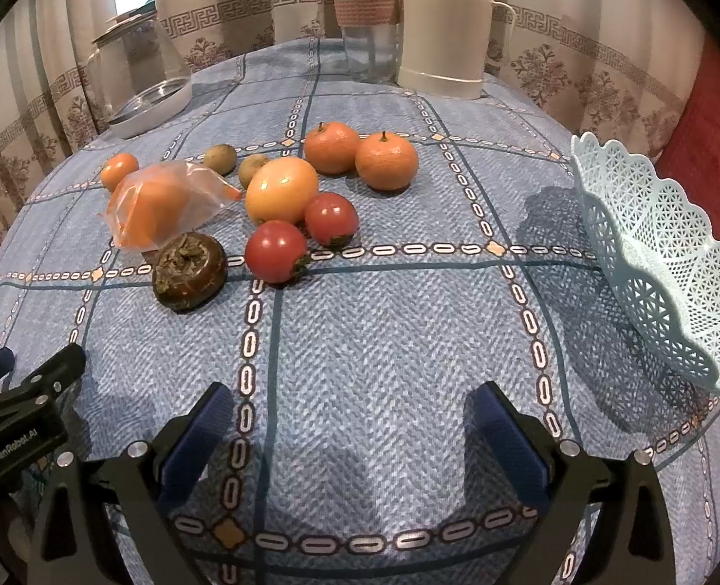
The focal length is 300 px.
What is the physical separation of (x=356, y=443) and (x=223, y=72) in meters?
0.568

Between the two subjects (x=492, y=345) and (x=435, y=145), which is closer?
(x=492, y=345)

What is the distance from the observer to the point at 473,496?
0.274 feet

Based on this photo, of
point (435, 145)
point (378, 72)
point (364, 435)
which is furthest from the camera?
point (378, 72)

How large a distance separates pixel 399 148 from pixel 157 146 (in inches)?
10.83

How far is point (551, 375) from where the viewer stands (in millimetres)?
110

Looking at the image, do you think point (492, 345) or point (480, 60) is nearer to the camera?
point (492, 345)

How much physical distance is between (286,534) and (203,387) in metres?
0.070

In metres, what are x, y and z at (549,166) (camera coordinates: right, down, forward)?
(0.174, -0.117, 0.216)

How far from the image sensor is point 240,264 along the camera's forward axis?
14.9 cm

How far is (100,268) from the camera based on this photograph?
5.94 inches

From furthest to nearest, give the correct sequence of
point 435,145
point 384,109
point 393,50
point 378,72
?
point 378,72, point 393,50, point 384,109, point 435,145

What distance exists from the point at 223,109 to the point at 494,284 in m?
0.367

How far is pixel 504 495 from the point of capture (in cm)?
8.2

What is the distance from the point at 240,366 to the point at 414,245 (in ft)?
0.341

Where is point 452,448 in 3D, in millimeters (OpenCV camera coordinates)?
(35, 57, 96)

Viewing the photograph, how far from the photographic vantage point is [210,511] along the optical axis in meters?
0.077

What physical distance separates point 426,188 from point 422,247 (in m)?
0.055

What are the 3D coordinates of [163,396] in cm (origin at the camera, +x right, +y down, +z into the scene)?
(-8.8, 4.6, 10.7)

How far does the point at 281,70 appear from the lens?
377mm

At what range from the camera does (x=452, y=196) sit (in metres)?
0.180

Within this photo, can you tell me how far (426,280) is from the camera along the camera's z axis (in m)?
0.142
